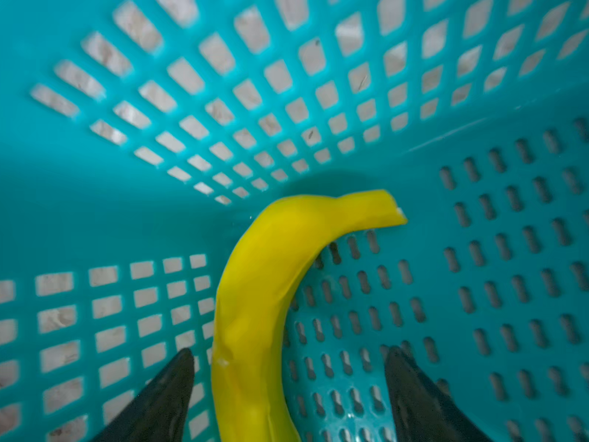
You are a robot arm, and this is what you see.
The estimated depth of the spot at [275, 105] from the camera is 0.08 m.
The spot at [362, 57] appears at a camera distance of 0.07 m.
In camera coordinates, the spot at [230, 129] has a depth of 0.08 m.
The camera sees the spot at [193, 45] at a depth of 0.06 m.
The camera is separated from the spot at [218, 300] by 0.10 m.
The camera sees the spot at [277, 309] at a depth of 0.10 m.
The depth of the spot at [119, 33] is 0.05 m.
